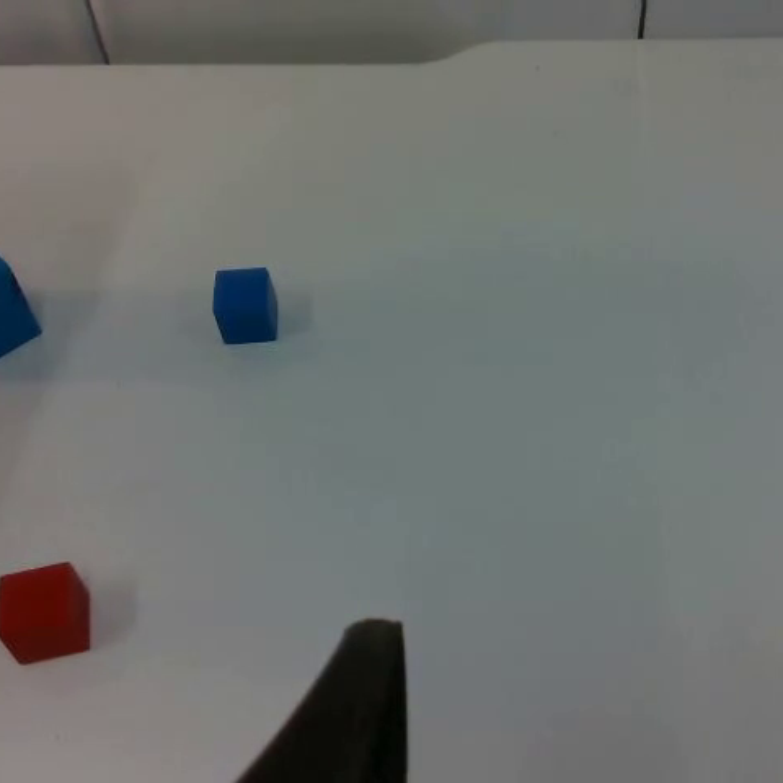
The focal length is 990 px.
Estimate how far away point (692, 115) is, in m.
0.673
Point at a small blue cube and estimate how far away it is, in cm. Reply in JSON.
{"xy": [243, 305], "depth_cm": 52.5}
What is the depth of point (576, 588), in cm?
44.4
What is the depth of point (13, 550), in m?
0.467
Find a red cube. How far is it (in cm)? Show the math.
Pixel: (43, 610)
Opposite edges: (34, 567), (52, 657)
Apparent size = √((52 − 34)² + (657 − 567)²) = 92 px
True size ≈ 3.9 cm
Depth = focal length × true size / apparent size = 990 × 3.9 / 92 = 42.0 cm
